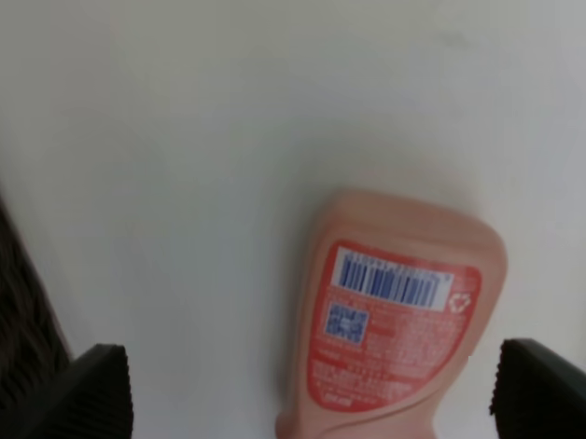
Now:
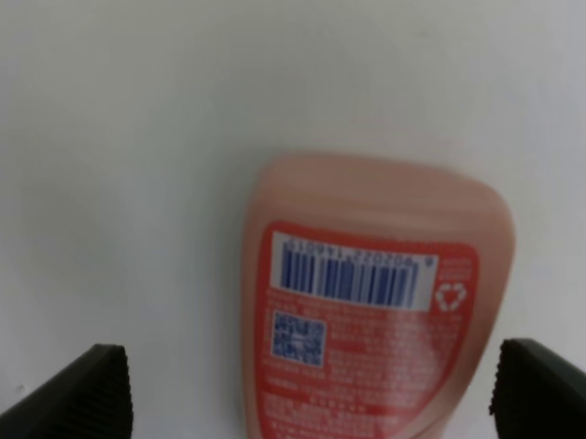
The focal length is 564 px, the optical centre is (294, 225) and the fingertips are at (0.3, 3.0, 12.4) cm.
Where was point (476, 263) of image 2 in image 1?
[479, 281]
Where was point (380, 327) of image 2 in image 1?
[407, 320]
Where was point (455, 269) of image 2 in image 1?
[465, 284]
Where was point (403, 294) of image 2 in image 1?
[426, 298]
